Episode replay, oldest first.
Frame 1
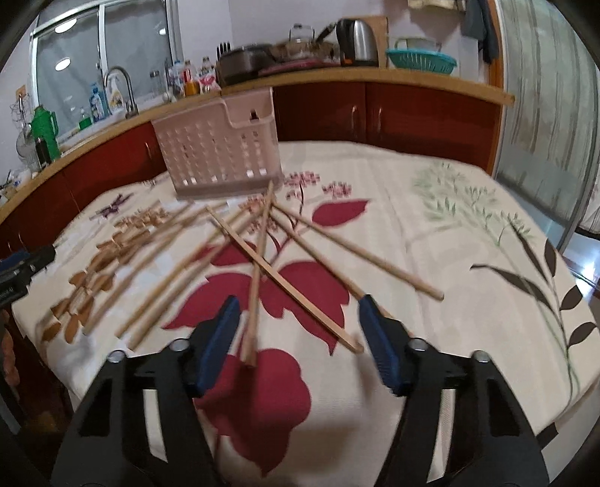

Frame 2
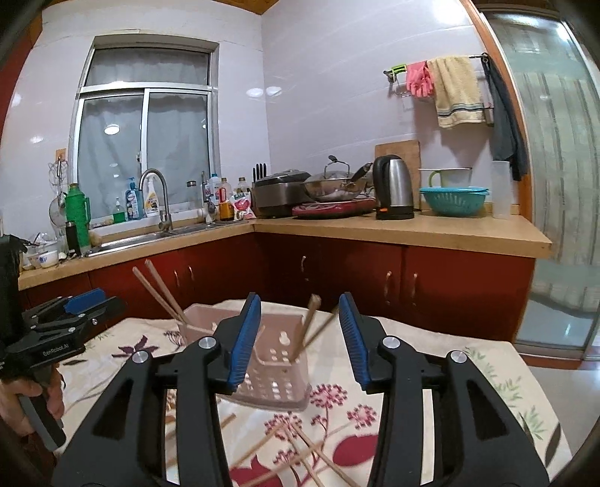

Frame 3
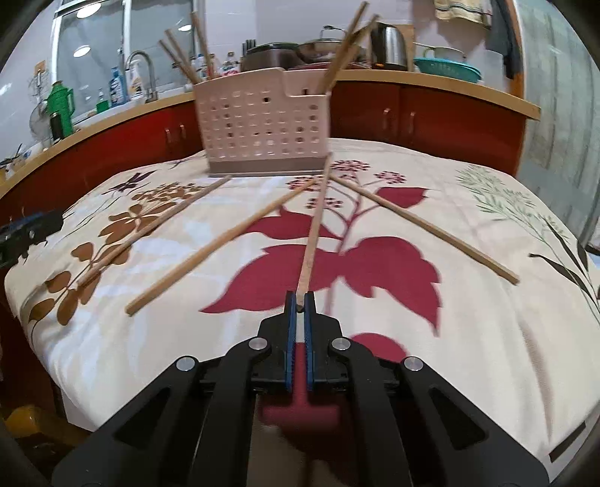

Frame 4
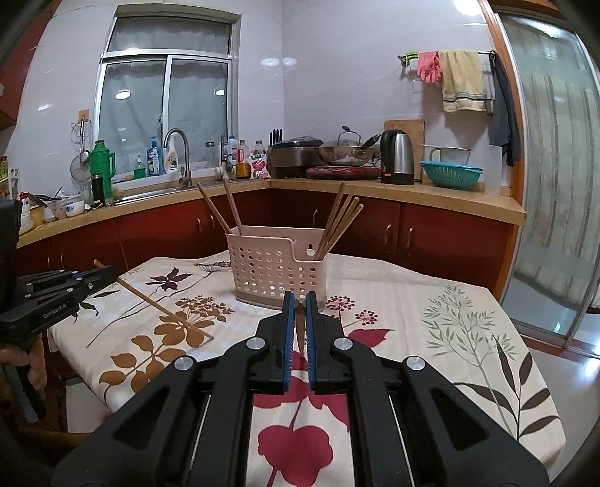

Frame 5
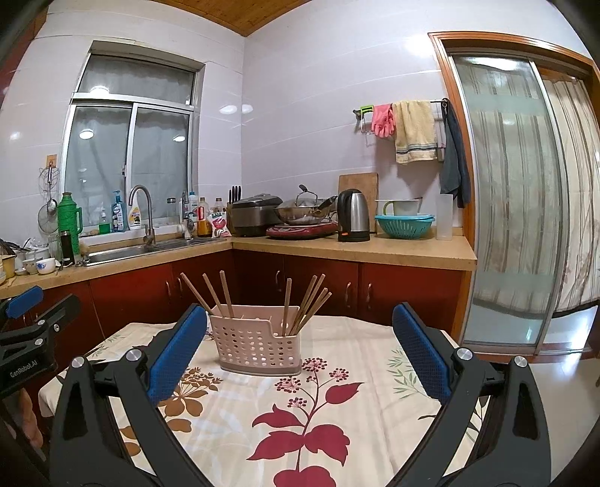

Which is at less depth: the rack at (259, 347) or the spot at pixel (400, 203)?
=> rack at (259, 347)
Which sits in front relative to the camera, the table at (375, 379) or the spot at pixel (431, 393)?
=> spot at pixel (431, 393)
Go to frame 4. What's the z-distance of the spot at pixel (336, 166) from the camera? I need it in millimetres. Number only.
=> 1086
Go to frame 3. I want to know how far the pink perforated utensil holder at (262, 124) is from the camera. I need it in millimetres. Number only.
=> 263
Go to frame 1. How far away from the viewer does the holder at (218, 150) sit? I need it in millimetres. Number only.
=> 288
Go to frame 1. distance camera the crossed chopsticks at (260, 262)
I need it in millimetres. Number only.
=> 207
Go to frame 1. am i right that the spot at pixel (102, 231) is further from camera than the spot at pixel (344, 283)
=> yep
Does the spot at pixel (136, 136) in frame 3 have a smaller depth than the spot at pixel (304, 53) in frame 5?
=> yep
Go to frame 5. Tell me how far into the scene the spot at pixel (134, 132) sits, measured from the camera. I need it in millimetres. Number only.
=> 1199
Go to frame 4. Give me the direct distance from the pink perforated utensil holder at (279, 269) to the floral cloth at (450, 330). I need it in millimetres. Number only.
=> 330
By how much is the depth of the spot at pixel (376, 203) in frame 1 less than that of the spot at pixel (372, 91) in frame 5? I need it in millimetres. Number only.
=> 895
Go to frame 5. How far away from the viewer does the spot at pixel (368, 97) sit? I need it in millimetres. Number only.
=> 1199
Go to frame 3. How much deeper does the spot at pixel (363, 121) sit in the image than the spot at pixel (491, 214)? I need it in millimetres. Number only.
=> 441
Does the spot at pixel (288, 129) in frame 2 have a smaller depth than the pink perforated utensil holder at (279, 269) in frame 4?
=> nope
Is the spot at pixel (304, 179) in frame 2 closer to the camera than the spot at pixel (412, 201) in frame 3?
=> nope
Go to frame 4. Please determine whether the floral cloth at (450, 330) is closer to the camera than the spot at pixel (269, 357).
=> nope
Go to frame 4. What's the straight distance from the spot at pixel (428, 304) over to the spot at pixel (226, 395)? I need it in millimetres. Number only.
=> 466
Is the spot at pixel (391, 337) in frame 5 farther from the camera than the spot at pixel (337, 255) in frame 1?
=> yep
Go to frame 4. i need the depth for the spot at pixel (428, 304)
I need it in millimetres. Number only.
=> 411
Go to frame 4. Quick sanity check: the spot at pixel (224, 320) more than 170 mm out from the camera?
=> yep
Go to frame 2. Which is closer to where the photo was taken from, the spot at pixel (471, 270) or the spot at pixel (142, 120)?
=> spot at pixel (471, 270)
